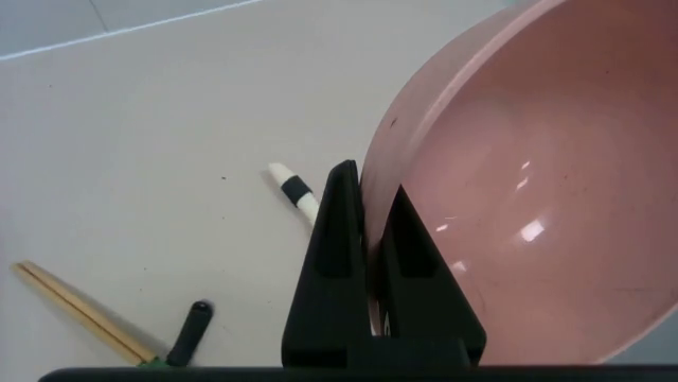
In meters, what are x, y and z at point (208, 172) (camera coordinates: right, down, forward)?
(-0.144, -0.028, 0.387)

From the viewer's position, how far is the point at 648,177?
0.142 metres

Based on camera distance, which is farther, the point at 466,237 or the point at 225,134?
the point at 225,134

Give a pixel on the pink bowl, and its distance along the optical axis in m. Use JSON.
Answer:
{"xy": [530, 191], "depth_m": 0.160}

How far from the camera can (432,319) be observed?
67 mm

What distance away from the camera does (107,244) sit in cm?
33.1

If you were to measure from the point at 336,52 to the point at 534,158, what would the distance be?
435 mm

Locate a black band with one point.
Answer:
[293,191]

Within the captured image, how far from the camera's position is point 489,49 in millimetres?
76

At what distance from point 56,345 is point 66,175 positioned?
0.606 ft

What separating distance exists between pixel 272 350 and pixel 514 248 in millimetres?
208

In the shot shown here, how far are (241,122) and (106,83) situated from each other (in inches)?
7.87

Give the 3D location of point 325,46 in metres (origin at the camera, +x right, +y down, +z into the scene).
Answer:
(-0.018, -0.233, 0.536)

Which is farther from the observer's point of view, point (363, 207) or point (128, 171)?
point (128, 171)

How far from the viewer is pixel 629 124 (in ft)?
0.453

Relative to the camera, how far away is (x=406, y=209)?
0.303 feet

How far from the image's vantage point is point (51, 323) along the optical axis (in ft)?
0.945

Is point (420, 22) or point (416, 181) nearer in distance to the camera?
point (416, 181)

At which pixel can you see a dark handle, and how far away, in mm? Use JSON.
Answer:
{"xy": [190, 329], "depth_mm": 282}

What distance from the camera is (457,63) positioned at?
81mm
